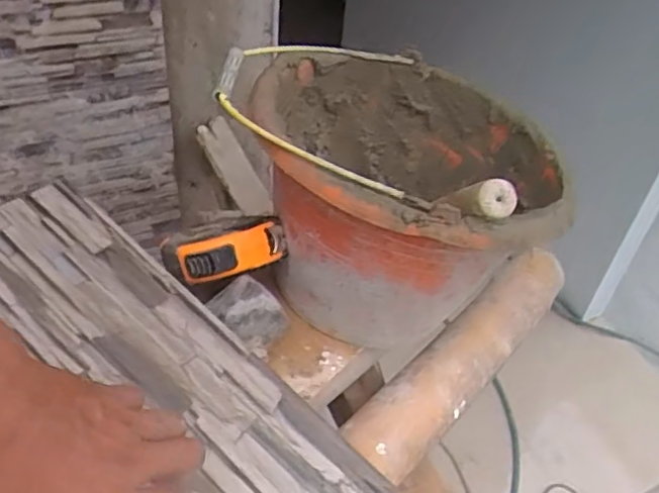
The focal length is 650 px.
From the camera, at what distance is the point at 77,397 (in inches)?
12.66

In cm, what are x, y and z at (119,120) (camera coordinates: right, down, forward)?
(-31.0, -18.6, 95.7)

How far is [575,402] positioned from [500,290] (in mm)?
2032

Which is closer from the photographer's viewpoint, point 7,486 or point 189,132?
point 7,486

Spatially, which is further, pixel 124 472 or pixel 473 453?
pixel 473 453

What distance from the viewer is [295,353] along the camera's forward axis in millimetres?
606

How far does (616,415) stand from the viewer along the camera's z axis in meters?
2.491

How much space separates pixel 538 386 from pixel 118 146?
6.871 ft

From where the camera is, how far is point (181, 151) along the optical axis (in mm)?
1064

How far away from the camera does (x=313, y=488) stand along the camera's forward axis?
0.470 m

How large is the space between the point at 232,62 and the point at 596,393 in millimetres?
2431

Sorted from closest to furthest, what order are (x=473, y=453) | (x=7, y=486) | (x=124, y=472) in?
(x=7, y=486) → (x=124, y=472) → (x=473, y=453)

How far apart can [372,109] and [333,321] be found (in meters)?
0.238

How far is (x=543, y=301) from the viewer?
0.764 meters

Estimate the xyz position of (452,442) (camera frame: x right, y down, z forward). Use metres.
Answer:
(0.445, 0.712, 2.347)

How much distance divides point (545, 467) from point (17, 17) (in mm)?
2192

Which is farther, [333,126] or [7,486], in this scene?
[333,126]

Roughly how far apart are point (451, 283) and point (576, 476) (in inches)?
81.44

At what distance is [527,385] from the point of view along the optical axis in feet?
8.400

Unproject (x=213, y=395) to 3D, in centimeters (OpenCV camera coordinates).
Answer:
(-8.9, 11.4, 49.6)

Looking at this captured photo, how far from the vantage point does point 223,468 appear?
461mm

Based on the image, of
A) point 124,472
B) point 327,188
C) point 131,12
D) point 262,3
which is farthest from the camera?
point 262,3

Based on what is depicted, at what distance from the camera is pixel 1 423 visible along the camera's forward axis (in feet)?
0.916
